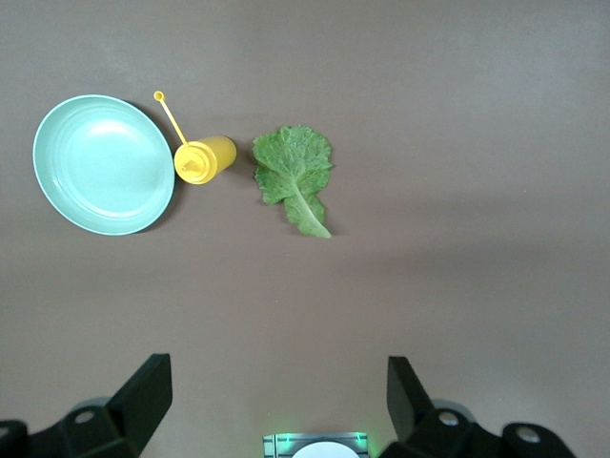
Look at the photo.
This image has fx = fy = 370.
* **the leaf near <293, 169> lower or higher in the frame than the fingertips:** Higher
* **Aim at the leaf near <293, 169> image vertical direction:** Up
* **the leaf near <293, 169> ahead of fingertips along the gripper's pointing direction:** 38.1 centimetres
